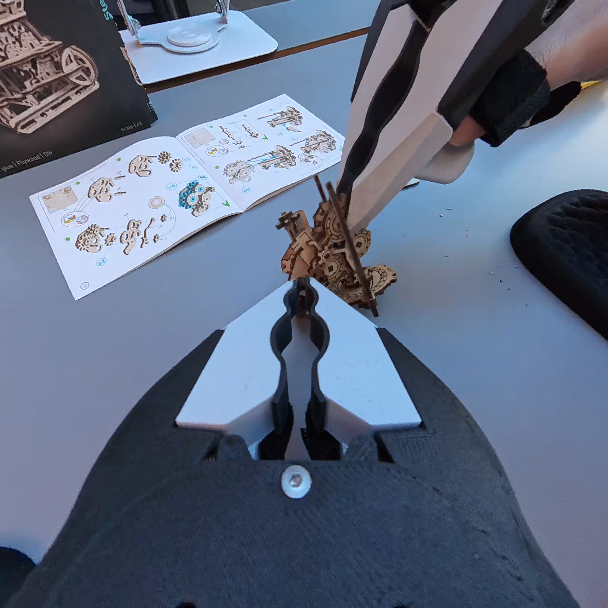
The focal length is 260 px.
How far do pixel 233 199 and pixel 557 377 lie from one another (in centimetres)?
29.8

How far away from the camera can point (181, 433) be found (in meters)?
0.063

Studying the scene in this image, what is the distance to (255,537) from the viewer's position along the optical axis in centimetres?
4.3

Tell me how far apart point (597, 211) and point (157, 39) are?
0.581m

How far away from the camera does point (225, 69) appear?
360mm

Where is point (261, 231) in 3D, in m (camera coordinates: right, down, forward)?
(-0.039, -0.067, 0.233)

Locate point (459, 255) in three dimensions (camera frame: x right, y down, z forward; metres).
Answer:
(0.137, -0.042, 0.224)

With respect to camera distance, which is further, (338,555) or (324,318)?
(324,318)

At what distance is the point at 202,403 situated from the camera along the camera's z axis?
2.72 inches

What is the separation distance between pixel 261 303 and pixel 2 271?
0.818 ft

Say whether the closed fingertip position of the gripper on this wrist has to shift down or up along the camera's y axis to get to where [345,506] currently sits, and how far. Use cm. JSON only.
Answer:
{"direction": "down", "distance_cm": 5.1}

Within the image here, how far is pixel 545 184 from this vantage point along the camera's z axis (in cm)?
26.5

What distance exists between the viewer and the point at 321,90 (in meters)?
0.337

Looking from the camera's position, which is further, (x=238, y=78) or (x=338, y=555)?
(x=238, y=78)

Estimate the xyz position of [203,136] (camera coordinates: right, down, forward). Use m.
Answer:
(-0.112, -0.188, 0.286)

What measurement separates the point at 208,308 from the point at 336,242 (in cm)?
11.3

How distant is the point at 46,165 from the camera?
0.867 feet

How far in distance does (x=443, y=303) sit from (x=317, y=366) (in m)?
0.164

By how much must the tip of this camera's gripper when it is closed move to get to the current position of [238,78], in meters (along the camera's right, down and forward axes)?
(-0.089, -0.293, 0.194)

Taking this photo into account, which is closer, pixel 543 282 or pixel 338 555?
pixel 338 555

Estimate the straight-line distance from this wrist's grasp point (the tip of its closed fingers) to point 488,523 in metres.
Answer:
0.124

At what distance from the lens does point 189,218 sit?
0.228 meters

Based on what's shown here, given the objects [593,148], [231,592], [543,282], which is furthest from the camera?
[593,148]

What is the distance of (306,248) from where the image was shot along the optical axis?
0.492 feet

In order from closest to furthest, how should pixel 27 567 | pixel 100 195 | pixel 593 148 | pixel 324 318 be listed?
1. pixel 324 318
2. pixel 27 567
3. pixel 100 195
4. pixel 593 148

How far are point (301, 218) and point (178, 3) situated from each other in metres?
2.036

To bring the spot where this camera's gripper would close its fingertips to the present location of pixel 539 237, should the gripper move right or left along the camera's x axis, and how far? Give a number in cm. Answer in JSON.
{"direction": "right", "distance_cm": 19.6}
